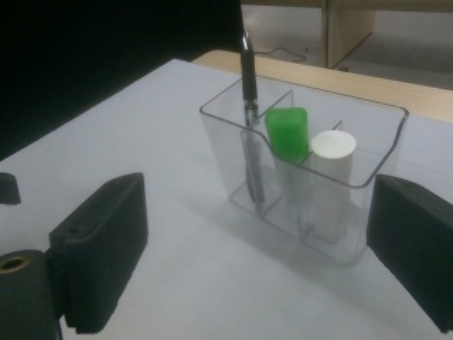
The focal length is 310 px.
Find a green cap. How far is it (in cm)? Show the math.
Position in the image: (286, 121)
Opposite edges: (270, 135), (308, 133)
Apparent size = √((308 − 270)² + (135 − 133)²) = 38 px
True size ≈ 2.2 cm
Distance from the camera = focal length × true size / apparent size = 310 × 2.2 / 38 = 17.9 cm
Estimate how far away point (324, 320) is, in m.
0.201
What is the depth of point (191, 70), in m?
0.532
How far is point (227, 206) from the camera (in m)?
0.291
